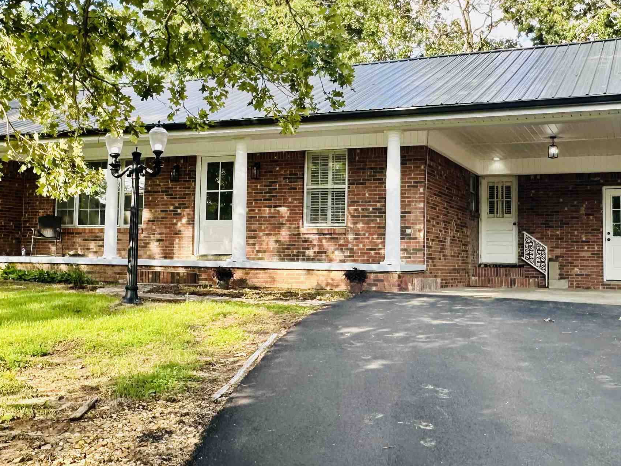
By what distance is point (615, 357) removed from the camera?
587 centimetres

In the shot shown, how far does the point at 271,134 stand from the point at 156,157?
2249mm

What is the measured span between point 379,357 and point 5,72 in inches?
172

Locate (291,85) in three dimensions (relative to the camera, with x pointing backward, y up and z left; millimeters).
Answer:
(-5031, 1199, 159)

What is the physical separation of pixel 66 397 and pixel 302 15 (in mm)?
3483

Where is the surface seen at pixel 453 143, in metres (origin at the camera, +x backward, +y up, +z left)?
(-11.54, 1.65, -2.58)

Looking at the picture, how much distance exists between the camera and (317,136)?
11.2 metres

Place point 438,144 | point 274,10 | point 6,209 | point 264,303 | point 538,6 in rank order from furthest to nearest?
point 538,6 > point 6,209 > point 438,144 > point 264,303 > point 274,10

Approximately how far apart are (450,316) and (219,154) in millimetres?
6418

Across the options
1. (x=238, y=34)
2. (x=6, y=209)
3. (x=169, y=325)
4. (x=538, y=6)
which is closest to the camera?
(x=238, y=34)

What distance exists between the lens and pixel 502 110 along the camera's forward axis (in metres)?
9.12

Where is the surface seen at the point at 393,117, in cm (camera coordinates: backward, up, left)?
(-985, 183, -129)

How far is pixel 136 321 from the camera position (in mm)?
7295

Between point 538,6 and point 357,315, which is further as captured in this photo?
point 538,6

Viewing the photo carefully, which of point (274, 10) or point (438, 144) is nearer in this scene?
point (274, 10)

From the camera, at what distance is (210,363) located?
5.65 m

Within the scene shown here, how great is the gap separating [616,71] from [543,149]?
232cm

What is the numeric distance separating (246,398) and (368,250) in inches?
265

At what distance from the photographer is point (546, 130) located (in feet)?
34.5

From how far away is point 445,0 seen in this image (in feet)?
85.3

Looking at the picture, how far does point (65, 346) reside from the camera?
615 cm

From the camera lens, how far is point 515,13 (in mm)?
24933

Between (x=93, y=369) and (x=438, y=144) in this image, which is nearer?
(x=93, y=369)
